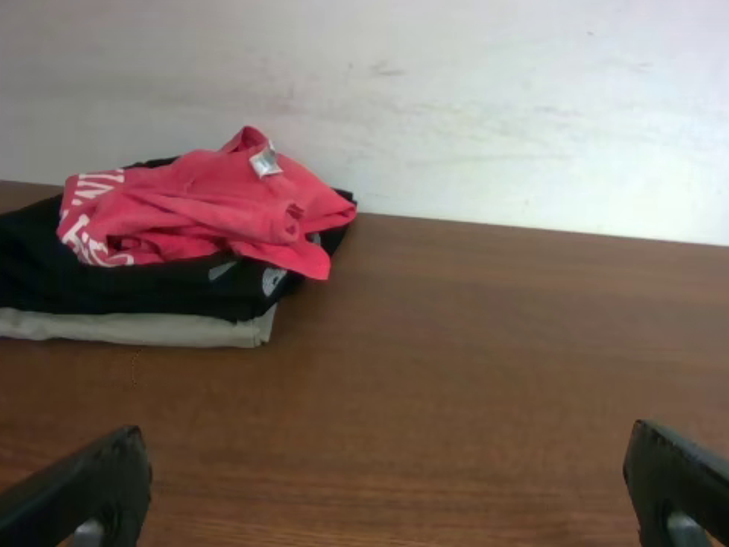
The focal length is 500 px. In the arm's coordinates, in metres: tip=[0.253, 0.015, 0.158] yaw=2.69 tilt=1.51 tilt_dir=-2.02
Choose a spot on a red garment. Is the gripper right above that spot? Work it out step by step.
Red garment: pixel (186, 210)
Where the gripper would land: below the image
Offset right in the image ≈ -0.162 m
Offset up in the image ≈ 0.306 m
Image right, in the arm's axes = (cos(yaw), sin(yaw)) = (cos(2.69), sin(2.69)) = (-0.900, 0.436)
Image up, in the arm's axes = (-sin(yaw), cos(yaw)) = (-0.436, -0.900)
Move = offset right · image right + offset up · image up = -0.162 · (-0.900, 0.436) + 0.306 · (-0.436, -0.900) = (0.012, -0.346) m
Target = tip + move = (0.253, 0.015) + (0.012, -0.346) = (0.265, -0.331) m
Length of the move = √(0.012² + (-0.346)²) = 0.346 m
Lined up (within 0.02 m)? 0.346 ≥ 0.02, so no
